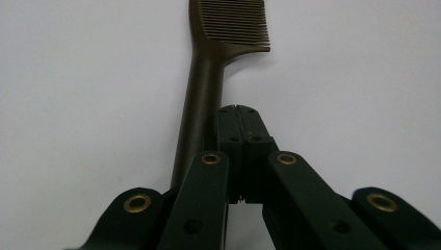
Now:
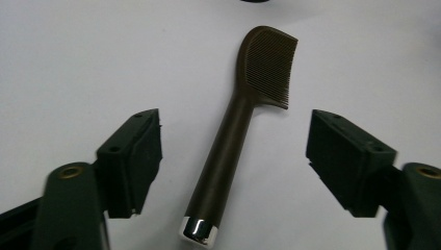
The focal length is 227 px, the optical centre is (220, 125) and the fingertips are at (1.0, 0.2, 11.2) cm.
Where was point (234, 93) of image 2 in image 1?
[194, 55]
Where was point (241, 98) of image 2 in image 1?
[204, 60]
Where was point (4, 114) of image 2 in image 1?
out of view
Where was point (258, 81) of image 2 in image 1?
[222, 29]
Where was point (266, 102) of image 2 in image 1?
[238, 53]
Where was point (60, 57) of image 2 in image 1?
out of view
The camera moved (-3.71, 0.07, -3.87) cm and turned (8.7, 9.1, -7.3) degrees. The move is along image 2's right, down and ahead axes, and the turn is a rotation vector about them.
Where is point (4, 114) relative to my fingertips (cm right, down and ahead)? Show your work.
In image 1: out of view, so can't triangulate
Depth by eye ≈ 13.8 cm
Right of the camera ≈ -13.3 cm
Down from the camera ≈ -0.7 cm
Offset = (right, down, depth) - fingertips = (-13.3, -0.7, 13.8) - (1.0, 0.2, 11.2) = (-14.3, -0.9, 2.6) cm
Would the fingertips close on that exact spot? no
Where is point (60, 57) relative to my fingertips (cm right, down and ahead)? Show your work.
In image 1: out of view, so can't triangulate
Depth by eye ≈ 16.8 cm
Right of the camera ≈ -12.0 cm
Down from the camera ≈ -5.0 cm
Offset = (right, down, depth) - fingertips = (-12.0, -5.0, 16.8) - (1.0, 0.2, 11.2) = (-13.0, -5.2, 5.6) cm
Would the fingertips close on that exact spot? no
